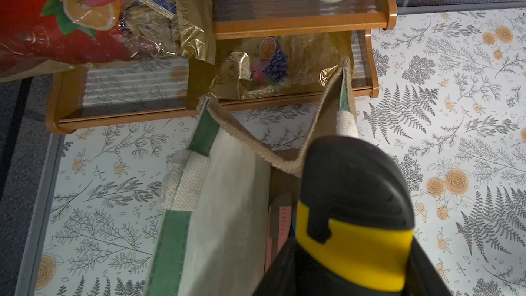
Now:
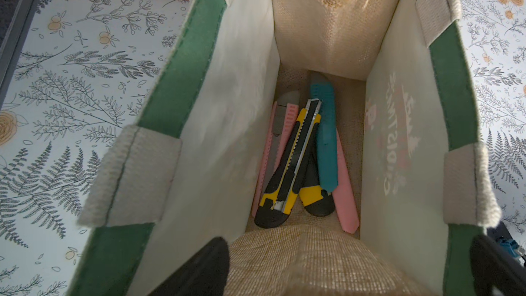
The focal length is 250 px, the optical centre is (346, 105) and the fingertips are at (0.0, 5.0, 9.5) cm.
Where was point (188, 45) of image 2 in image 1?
[156, 284]
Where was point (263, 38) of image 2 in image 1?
[244, 178]
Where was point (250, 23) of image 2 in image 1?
[224, 186]
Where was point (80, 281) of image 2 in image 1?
out of view
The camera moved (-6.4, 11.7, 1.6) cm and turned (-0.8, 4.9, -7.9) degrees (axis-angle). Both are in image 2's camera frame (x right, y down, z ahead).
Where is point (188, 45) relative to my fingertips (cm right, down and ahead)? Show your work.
Same point in image 1: (156, 284)
Lens distortion: small
Corrected for the turn = (156, 284) rotated by (0.8, -4.9, 7.9) degrees = (97, 261)
Parallax in y = 261 − 45 = 216 px
Pixels from centre = 261 − 105 = 156 px
Depth = (focal length × move down − pixels from centre × move ahead) ÷ parallax = (250 × 11.7 − 156 × 1.6) ÷ 216 = (2925 − 249.6) ÷ 216 = 2675.4 ÷ 216 = 12.4 cm
Right of the camera ≈ -7.8 cm
Down from the camera ≈ -2.8 cm
From the fingertips = (right, down, depth) − fingertips = (-7.8, -2.8, 12.4) − (0.0, 5.0, 9.5) = (-7.8, -7.8, 2.9) cm
Between the fingers? no
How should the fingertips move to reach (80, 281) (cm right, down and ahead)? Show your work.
Same point in image 1: out of view, so can't triangulate
Depth by eye ≈ 9.1 cm
Right of the camera ≈ -9.7 cm
Down from the camera ≈ 6.0 cm
From the fingertips = (right, down, depth) − fingertips = (-9.7, 6.0, 9.1) − (0.0, 5.0, 9.5) = (-9.7, 1.0, -0.4) cm
Between the fingers? no
